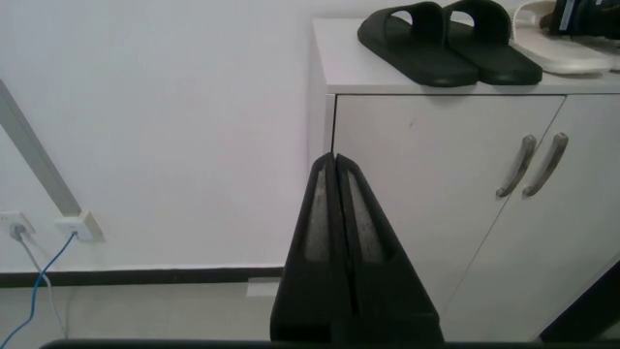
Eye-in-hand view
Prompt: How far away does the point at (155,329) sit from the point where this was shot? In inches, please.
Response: About 31.5 in.

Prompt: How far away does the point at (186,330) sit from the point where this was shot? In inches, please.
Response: About 31.5 in.

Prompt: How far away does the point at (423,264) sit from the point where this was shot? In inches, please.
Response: About 18.4 in.

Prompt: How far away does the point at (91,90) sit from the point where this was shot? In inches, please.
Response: About 21.3 in.

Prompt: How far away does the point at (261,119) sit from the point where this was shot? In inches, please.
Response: About 23.1 in.

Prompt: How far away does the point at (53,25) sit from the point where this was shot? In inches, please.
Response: About 18.9 in.

